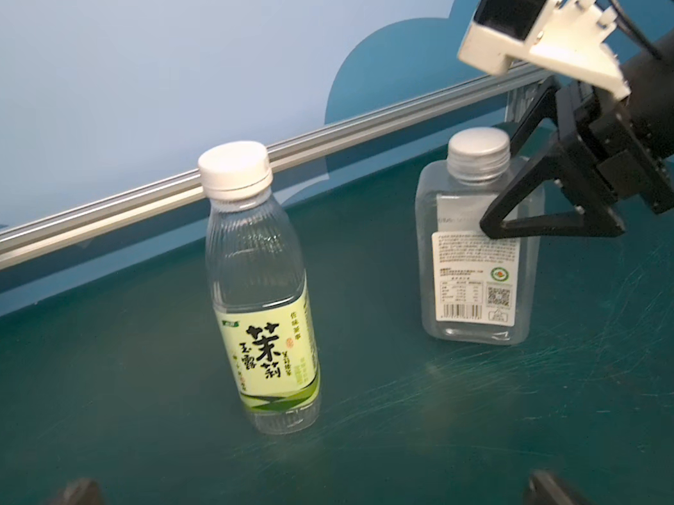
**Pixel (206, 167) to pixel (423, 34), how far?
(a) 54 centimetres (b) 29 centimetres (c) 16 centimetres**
a

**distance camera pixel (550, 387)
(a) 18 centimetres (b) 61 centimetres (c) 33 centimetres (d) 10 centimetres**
c

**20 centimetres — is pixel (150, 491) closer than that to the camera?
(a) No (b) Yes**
a

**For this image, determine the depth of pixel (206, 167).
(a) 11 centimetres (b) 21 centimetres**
b

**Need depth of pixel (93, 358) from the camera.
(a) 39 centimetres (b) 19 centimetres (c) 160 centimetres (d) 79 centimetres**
a

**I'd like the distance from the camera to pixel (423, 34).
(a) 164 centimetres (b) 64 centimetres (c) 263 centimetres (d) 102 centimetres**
b

